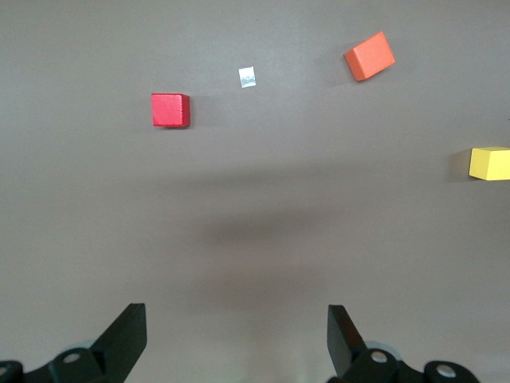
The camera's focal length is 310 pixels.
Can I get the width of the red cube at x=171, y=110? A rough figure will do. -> 6 cm.
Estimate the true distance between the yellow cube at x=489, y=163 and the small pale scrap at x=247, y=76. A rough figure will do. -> 42 cm.
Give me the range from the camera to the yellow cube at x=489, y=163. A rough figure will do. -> 50 cm.
